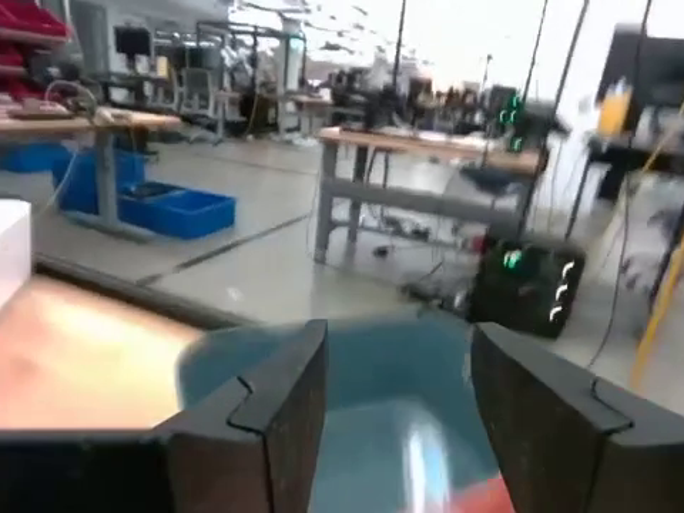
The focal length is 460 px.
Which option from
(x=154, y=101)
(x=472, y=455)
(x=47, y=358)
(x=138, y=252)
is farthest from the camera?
(x=154, y=101)

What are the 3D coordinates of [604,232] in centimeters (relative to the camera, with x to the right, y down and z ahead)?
(193.0, -17.2, 331.9)

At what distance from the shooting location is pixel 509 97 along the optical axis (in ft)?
8.166

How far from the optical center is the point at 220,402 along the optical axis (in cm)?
6.7

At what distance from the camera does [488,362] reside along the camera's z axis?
9.1cm

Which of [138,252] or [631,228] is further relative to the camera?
[631,228]

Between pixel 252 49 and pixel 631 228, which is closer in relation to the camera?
pixel 631 228

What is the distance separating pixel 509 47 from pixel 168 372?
3270mm

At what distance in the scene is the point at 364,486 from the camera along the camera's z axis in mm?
312

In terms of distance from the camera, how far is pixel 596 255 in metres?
3.192

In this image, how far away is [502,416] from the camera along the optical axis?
0.084m

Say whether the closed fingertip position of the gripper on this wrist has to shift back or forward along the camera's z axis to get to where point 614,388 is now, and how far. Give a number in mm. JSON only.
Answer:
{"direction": "back", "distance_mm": 41}

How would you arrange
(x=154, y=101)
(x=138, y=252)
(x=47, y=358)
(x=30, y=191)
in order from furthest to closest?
1. (x=154, y=101)
2. (x=30, y=191)
3. (x=138, y=252)
4. (x=47, y=358)

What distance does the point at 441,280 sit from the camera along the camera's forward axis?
8.936ft

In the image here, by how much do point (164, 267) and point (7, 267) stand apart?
230.4 cm

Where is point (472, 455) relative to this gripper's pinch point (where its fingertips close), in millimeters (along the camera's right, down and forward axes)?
(81, 124, 219)

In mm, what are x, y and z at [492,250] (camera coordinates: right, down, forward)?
(757, -31, 2298)

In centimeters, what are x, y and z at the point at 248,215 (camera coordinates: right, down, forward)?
(-72.5, -31.5, 361.8)

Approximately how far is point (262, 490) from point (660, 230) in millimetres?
3738

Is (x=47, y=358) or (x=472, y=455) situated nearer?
(x=472, y=455)

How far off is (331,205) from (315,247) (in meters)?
0.342

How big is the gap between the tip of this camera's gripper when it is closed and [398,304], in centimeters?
244.3

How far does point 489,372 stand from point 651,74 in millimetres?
2854

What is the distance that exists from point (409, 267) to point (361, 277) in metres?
0.364

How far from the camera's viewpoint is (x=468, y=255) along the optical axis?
2.839m

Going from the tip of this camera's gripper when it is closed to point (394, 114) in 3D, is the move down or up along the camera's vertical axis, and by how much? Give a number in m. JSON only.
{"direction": "up", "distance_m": 0.879}

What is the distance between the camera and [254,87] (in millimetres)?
5153
